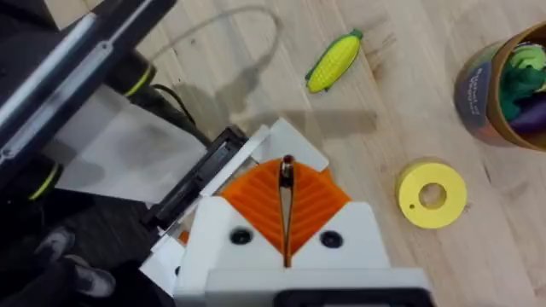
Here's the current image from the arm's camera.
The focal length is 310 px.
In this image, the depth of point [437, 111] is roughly 0.414 meters.
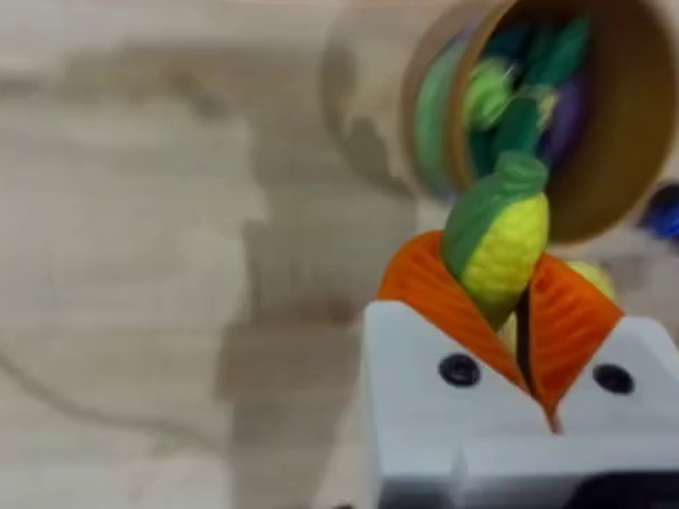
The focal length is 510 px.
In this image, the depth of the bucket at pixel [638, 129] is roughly 0.319 meters.
